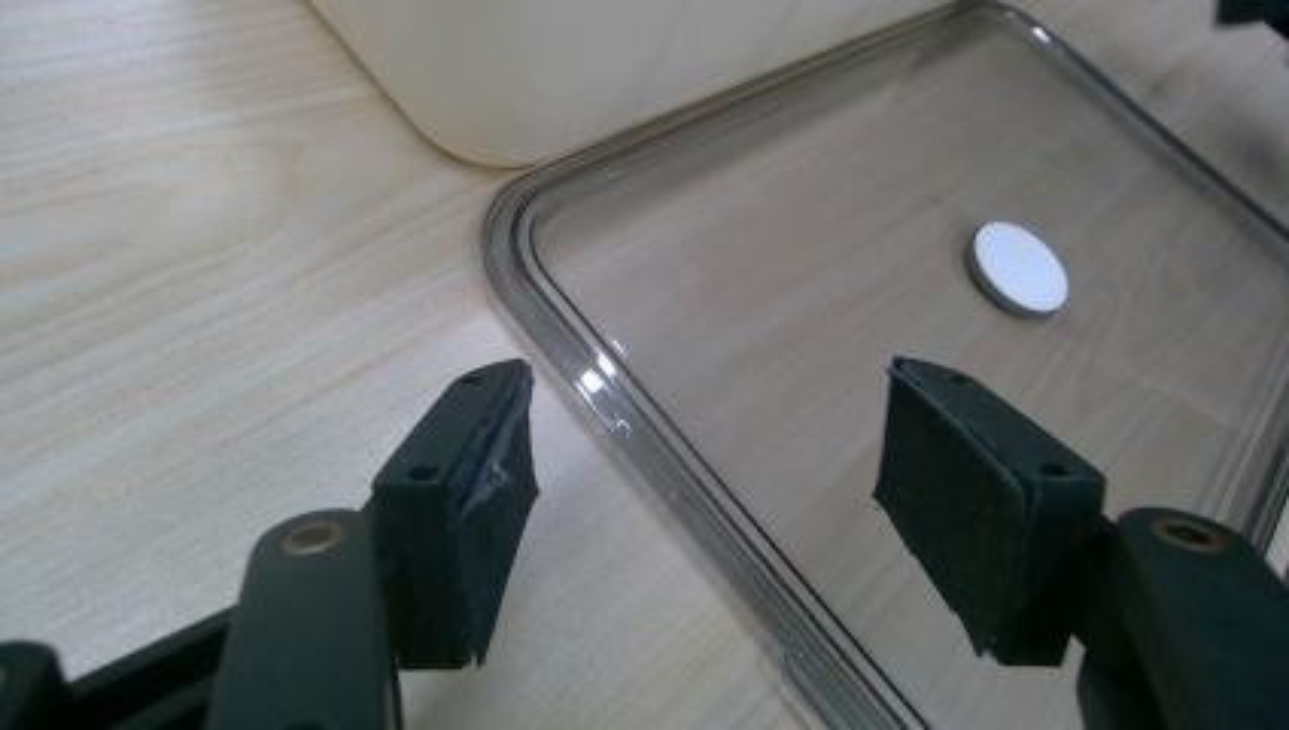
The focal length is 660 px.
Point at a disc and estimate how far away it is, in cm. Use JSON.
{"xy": [1019, 269], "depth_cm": 21.1}
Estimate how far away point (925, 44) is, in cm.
27.7
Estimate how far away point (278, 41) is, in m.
0.176
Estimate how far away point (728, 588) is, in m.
0.142
